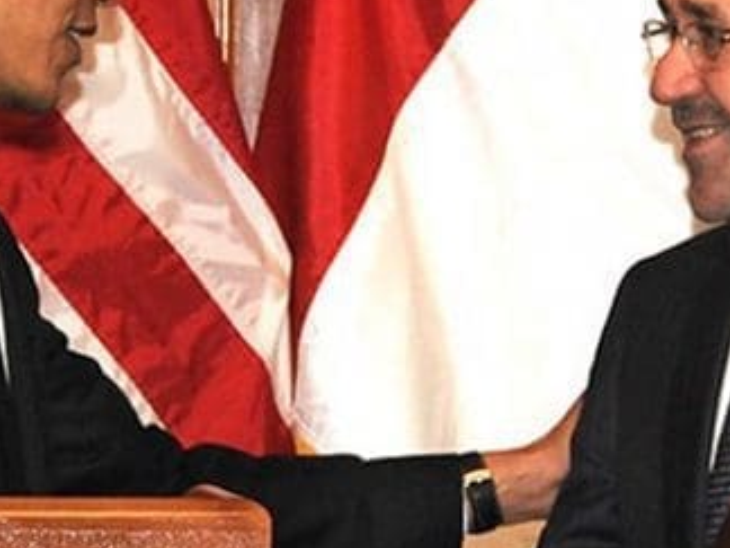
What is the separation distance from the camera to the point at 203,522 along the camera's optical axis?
5.83ft

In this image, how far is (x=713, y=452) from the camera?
284cm

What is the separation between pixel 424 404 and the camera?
3841mm

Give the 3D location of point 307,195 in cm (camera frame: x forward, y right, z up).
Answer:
(389, -8, 11)

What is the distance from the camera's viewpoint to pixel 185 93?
3881 millimetres

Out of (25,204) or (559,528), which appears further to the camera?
(25,204)

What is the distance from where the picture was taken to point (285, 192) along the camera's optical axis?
3.95 metres

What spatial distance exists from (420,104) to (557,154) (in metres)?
0.21

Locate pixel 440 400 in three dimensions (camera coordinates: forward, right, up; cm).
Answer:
(383, 11, -18)

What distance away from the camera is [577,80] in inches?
151

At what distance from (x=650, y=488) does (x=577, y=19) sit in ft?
3.62

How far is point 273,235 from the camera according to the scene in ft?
12.8

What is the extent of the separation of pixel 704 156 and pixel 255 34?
3.97 feet

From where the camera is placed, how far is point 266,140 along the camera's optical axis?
3.95m

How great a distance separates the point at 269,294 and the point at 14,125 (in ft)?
1.41

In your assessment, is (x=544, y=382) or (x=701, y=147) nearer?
(x=701, y=147)

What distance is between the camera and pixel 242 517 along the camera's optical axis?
178 cm

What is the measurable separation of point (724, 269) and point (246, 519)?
1.33 meters

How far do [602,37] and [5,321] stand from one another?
1.14 meters

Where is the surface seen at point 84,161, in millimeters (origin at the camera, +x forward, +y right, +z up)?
(3882, -395, 159)
